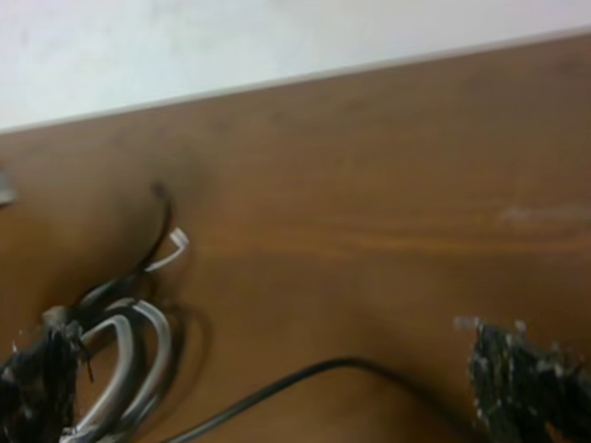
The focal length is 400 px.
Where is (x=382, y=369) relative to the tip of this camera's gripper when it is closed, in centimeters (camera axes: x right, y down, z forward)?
(6.2, 5.9, 16.3)

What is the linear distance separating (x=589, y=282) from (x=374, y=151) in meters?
0.218

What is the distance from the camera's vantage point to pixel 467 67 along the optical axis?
1.617 ft

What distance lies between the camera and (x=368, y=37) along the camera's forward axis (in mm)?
521

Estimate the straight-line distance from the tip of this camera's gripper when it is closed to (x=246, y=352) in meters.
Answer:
0.207

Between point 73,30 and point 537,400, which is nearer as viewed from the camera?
point 537,400

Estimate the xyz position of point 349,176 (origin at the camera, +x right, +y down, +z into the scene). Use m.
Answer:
(0.053, -0.045, 0.407)

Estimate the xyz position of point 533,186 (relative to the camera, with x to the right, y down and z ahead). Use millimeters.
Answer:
(191, -28, 337)

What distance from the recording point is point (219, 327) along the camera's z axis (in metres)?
0.311

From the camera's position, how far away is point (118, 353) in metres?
0.316

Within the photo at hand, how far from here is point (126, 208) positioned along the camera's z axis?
472 mm

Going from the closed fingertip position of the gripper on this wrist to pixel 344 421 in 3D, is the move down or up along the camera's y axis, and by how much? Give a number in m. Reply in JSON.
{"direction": "down", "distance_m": 0.085}

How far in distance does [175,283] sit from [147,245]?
0.251 ft

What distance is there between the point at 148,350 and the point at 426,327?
0.211 meters

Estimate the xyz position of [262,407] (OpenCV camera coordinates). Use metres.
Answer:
(-0.022, 0.121, 0.257)

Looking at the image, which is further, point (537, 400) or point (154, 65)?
point (154, 65)

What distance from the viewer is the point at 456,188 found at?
35.6 centimetres

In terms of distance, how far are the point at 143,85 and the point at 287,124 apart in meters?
0.302

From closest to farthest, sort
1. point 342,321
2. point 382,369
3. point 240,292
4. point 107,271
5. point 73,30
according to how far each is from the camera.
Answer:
point 382,369 → point 342,321 → point 240,292 → point 107,271 → point 73,30

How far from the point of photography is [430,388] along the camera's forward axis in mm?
243

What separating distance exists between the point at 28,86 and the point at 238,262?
649 mm

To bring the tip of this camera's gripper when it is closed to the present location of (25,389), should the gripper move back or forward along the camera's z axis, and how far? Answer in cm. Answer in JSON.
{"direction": "back", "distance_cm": 2.4}

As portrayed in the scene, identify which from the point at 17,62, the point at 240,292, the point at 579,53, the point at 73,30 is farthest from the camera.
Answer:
the point at 17,62

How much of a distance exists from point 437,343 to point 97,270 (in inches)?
12.92

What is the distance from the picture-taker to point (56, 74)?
680 mm

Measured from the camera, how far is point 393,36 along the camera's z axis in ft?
1.686

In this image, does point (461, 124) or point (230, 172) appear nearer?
point (461, 124)
